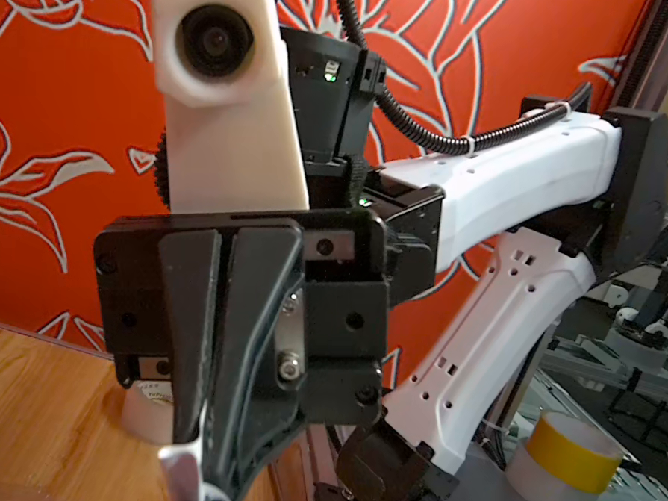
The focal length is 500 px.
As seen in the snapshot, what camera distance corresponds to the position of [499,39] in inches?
28.12

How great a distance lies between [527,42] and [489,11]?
6.0 cm

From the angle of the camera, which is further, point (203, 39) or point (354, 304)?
point (354, 304)

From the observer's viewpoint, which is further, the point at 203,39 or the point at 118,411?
the point at 118,411

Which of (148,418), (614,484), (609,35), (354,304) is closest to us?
(354,304)

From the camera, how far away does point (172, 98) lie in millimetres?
159

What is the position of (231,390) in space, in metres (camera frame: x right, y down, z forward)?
(-0.027, 0.034, 0.129)

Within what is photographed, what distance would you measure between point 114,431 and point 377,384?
45.6cm

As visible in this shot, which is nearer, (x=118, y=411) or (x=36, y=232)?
(x=118, y=411)

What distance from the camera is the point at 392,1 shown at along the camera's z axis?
0.676 meters

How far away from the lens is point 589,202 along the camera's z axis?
453 mm

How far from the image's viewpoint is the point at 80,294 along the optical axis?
0.708 meters

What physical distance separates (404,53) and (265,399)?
615mm

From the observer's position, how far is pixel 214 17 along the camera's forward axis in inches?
5.73

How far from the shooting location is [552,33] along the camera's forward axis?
2.377 ft

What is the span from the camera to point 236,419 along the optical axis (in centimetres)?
12.6

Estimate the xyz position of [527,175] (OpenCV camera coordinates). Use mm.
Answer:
(122, -48, 387)

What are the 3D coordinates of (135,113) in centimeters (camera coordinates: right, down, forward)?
(-27.7, -18.2, 65.9)

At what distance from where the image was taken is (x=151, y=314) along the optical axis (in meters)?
0.175

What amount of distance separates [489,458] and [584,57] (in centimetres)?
51.1

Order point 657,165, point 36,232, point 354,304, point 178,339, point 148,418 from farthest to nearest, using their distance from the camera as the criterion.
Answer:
point 36,232
point 148,418
point 657,165
point 354,304
point 178,339

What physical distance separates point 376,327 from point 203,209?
7.2 cm

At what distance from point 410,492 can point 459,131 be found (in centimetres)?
45.7
